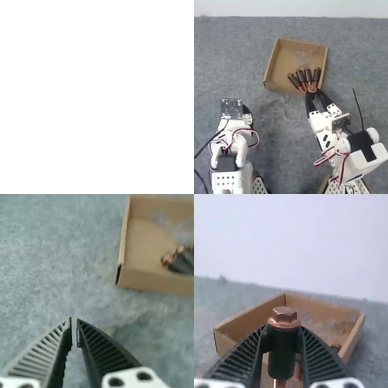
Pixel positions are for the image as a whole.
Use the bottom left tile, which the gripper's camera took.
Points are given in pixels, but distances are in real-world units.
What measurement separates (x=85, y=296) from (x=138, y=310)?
62 mm

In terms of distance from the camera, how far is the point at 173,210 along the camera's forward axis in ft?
0.906

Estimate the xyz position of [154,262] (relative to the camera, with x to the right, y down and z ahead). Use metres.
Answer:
(0.079, -0.039, 0.254)

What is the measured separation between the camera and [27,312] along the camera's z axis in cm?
20.6

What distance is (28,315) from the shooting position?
20.4cm

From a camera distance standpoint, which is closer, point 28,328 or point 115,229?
point 28,328

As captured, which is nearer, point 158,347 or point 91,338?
point 91,338

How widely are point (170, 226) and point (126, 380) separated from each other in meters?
0.274

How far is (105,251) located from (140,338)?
0.128 meters

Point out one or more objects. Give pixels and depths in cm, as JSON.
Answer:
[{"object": "box", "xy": [155, 281], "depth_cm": 20.6}]

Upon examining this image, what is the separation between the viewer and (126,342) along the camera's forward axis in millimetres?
191

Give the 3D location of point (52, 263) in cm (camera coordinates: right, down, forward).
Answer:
(-5.9, -3.6, 24.0)

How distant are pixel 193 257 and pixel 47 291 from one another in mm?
180

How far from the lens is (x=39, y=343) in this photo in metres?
0.097

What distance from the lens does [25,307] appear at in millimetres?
209

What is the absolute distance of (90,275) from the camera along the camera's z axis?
0.769ft

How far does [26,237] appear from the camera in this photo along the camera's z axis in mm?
266
